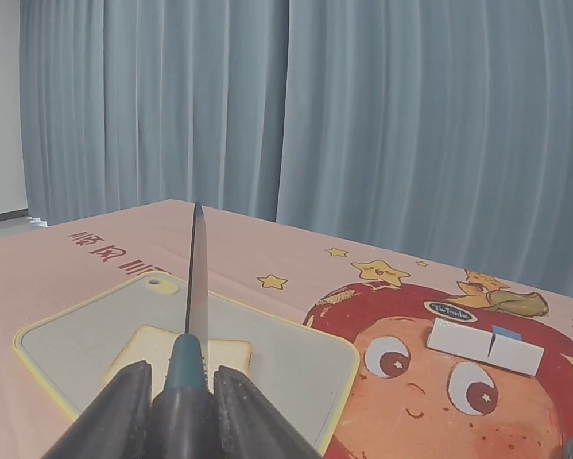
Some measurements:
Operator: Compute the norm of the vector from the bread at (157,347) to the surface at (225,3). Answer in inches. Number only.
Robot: 49.4
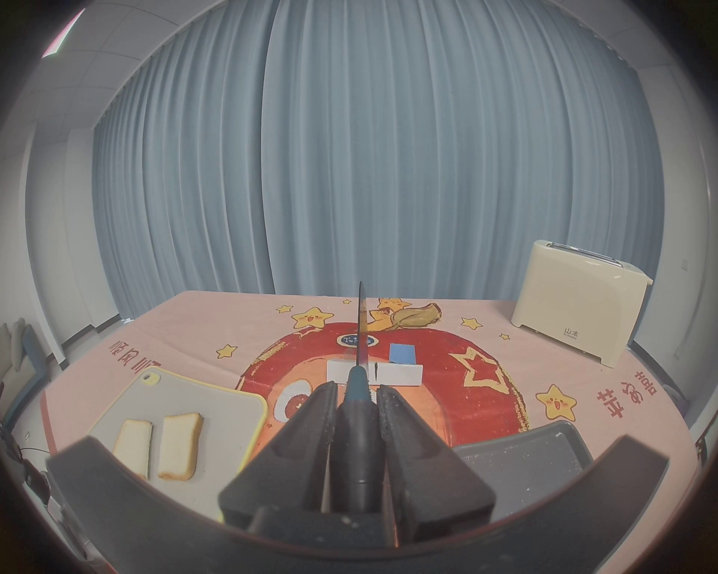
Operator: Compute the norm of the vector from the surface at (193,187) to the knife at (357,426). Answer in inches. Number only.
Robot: 57.9
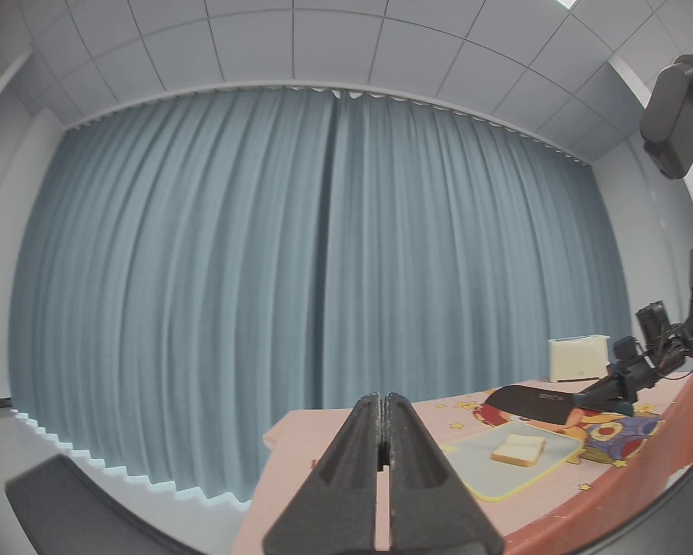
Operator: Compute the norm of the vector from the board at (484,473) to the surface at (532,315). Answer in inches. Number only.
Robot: 59.4
